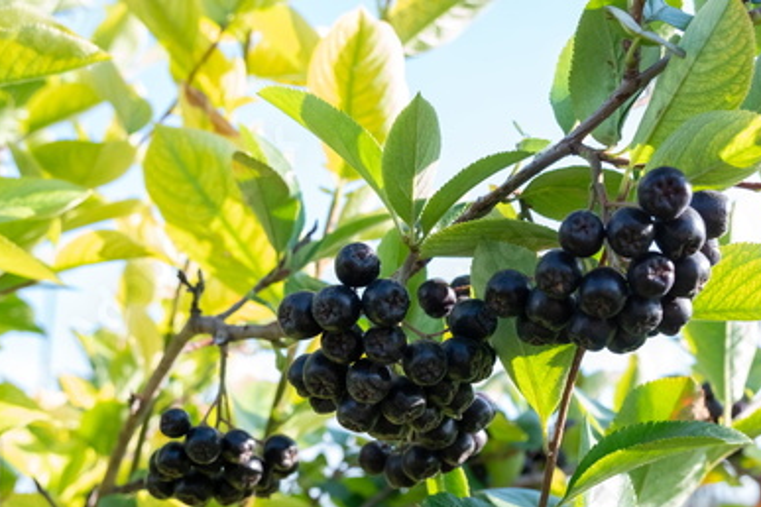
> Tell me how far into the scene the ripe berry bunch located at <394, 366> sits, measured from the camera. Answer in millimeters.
The depth is 343 millimeters.
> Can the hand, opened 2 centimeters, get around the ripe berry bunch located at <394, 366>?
No.
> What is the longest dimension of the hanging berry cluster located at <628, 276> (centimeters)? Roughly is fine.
Roughly 5 centimeters at its longest.
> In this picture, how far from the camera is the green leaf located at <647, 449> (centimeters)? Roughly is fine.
Depth: 31 centimeters.
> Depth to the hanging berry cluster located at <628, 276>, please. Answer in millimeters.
Roughly 303 millimeters.
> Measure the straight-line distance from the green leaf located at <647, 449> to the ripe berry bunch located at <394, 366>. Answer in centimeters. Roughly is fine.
Around 7 centimeters.
